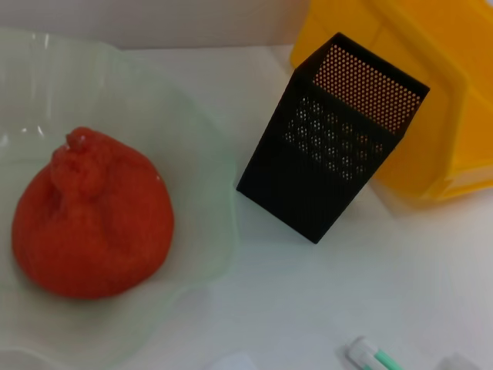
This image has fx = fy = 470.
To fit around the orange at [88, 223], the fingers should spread 8 centimetres.
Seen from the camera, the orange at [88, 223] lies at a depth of 23 centimetres.
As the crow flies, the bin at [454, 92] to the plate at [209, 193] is 18 centimetres.
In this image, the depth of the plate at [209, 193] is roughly 30 centimetres.
